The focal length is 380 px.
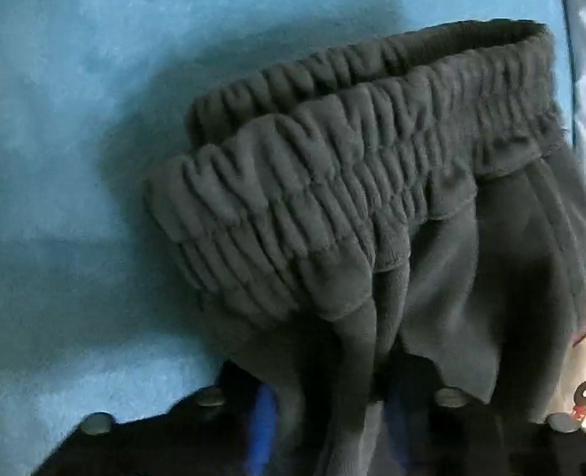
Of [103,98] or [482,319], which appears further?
[482,319]

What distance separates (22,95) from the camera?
69mm

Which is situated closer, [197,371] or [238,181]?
[238,181]

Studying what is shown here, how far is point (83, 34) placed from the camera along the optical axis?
74mm

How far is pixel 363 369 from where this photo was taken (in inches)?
3.65

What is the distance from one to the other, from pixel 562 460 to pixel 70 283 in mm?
117

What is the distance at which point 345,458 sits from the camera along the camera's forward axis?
0.094 meters

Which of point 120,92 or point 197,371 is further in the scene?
point 197,371

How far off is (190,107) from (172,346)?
2.67 inches

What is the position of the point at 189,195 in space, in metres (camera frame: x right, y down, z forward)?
(-0.022, -0.009, 0.079)

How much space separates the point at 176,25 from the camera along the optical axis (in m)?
0.088

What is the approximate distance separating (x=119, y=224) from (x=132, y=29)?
0.050m

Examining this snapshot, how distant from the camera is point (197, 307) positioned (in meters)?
0.110

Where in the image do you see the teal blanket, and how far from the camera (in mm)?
(38, 65), 69 mm

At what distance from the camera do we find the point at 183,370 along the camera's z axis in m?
0.111

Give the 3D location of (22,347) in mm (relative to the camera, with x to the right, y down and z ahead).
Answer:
(-72, 29, 79)

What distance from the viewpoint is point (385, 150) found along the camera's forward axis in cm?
8.8

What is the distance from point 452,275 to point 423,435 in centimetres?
5.6
